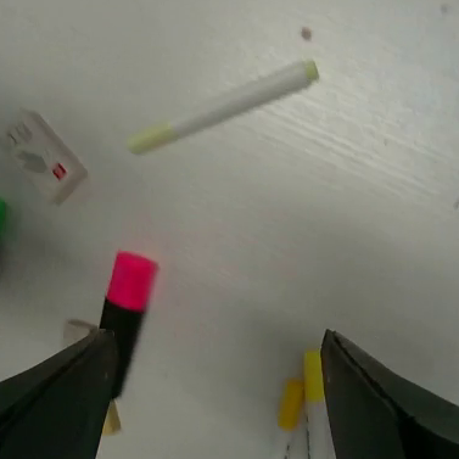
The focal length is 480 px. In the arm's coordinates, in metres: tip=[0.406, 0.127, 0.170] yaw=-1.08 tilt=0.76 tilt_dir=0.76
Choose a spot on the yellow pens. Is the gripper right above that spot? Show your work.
Yellow pens: pixel (318, 457)
Going straight down, the gripper lands at: (288, 275)
Offset right in the picture ≈ 0.023 m
Offset up in the picture ≈ -0.120 m
Picture right, in the arm's axes = (cos(yaw), sin(yaw)) = (cos(-1.08), sin(-1.08)) = (0.471, -0.882)
Picture up, in the arm's axes = (-sin(yaw), cos(yaw)) = (0.882, 0.471)
Move = offset right × picture right + offset up × picture up = 0.023 × (0.471, -0.882) + (-0.120) × (0.882, 0.471) = (-0.095, -0.077) m
Goal = tip + move = (0.406, 0.127) + (-0.095, -0.077) = (0.311, 0.050) m
Distance to move = √((-0.095)² + (-0.077)²) = 0.122 m
Lined up (within 0.02 m)? 0.122 ≥ 0.02, so no
